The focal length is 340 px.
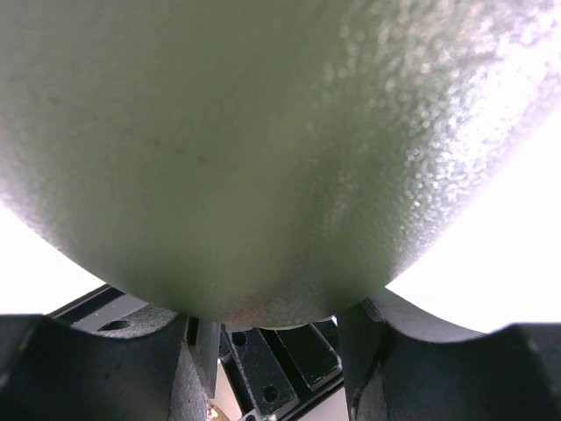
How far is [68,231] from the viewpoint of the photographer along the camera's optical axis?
0.211 ft

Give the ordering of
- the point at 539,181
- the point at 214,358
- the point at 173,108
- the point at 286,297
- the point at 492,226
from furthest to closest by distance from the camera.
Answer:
the point at 492,226 > the point at 539,181 > the point at 214,358 > the point at 286,297 > the point at 173,108

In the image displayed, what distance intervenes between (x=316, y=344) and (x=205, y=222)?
148mm

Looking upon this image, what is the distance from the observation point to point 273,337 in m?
0.193

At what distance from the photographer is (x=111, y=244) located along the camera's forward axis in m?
0.065

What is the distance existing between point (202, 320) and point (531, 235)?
0.655 metres

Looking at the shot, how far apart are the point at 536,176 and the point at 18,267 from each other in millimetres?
691

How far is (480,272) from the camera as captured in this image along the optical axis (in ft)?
2.080

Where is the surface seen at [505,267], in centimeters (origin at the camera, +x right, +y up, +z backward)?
(39.4, -9.9, -60.9)

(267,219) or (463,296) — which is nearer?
(267,219)

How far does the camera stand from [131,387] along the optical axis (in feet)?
0.183

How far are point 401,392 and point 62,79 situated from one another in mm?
73

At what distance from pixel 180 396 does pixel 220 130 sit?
56 mm

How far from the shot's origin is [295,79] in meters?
0.044

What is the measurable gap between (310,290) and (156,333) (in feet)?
0.112

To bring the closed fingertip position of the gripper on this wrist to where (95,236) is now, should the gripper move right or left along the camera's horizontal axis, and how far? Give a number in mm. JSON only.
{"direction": "left", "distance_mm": 34}

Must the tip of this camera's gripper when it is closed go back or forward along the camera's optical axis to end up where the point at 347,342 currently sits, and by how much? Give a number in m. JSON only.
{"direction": "back", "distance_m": 0.044}

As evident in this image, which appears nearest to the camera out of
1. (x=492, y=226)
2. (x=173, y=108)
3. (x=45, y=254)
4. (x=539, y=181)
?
(x=173, y=108)

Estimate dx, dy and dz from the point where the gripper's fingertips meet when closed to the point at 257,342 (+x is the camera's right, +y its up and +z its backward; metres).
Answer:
(-0.014, -0.054, -0.042)

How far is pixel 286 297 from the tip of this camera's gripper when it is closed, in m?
0.069

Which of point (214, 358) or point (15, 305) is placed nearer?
point (214, 358)

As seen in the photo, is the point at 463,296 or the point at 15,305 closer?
the point at 15,305

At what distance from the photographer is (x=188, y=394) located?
7.7 cm

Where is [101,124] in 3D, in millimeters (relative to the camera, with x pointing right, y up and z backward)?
(-26, 12, -49)

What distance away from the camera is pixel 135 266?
0.229ft

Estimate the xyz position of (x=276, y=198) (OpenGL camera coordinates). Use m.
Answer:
(-0.002, 0.002, -0.057)

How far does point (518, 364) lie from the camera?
0.034 m
